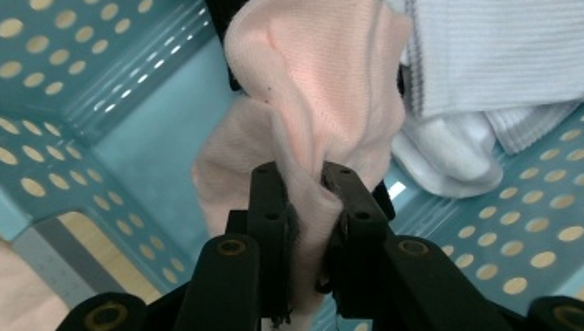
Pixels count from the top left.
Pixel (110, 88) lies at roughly 189 millimeters from the camera.
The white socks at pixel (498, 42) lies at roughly 184 millimeters from the camera.
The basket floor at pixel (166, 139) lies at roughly 194 millimeters from the camera.
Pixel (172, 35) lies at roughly 192 millimeters from the camera.
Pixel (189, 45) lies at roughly 194 millimeters from the camera.
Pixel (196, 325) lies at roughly 51 millimeters from the camera.
